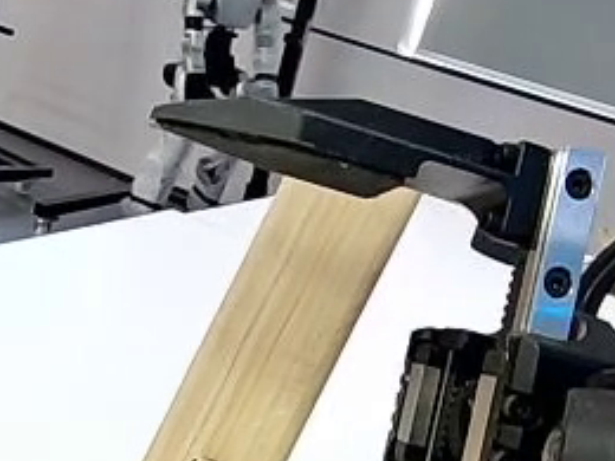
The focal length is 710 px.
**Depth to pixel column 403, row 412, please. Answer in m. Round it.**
0.19

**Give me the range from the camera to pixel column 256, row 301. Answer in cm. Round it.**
22

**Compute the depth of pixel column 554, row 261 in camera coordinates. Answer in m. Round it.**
0.17

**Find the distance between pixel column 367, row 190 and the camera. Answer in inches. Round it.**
7

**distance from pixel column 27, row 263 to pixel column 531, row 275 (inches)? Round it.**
21

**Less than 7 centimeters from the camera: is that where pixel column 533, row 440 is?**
no

